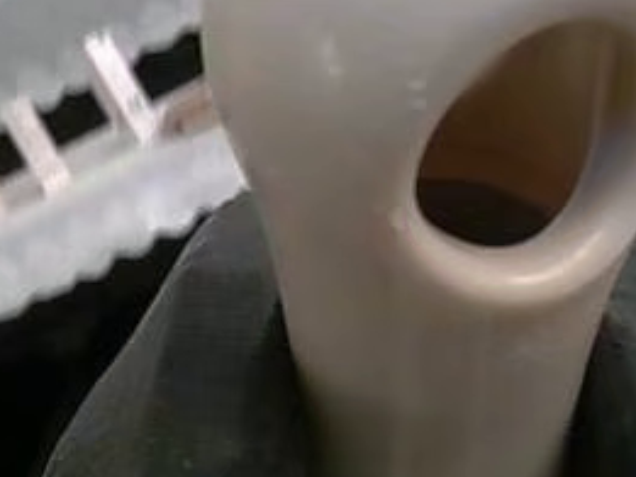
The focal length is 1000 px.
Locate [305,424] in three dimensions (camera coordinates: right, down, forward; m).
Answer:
(-0.001, 0.013, 0.069)

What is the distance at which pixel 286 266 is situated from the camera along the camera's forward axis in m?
0.062

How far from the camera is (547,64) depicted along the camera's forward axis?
59 millimetres

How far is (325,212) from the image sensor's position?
0.057m

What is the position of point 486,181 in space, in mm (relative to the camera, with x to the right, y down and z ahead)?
(11, -4, 63)

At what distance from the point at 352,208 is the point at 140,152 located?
45.21 inches

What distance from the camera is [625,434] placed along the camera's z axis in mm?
68

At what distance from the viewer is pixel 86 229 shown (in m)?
1.161

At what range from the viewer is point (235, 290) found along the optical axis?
72 mm

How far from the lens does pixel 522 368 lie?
0.205 feet

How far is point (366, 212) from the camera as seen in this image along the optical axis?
0.185 ft

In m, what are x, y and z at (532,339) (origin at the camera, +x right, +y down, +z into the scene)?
(0.013, 0.006, 0.061)

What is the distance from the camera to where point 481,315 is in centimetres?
5.9
